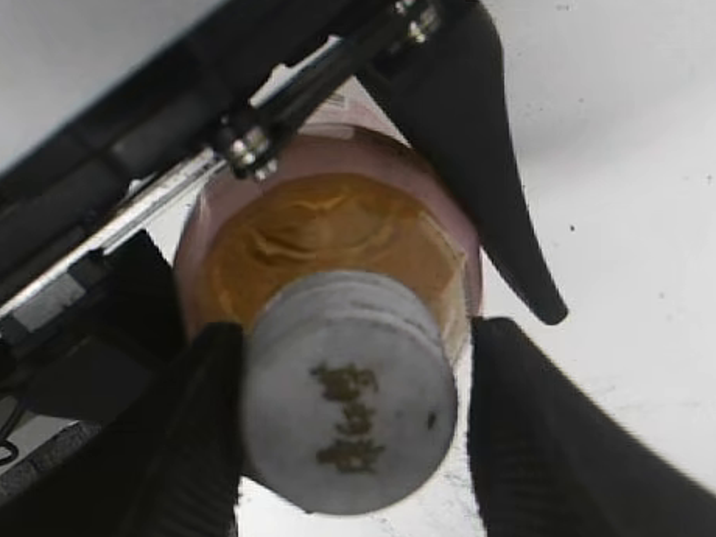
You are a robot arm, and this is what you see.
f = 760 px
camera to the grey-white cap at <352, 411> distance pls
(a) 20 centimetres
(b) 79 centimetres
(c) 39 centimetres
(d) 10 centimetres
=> d
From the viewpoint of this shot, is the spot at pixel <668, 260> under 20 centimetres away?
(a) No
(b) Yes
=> a
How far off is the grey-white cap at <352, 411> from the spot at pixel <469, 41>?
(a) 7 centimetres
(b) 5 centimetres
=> a
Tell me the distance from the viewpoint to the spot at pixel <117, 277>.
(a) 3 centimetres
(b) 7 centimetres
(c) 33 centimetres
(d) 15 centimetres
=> d
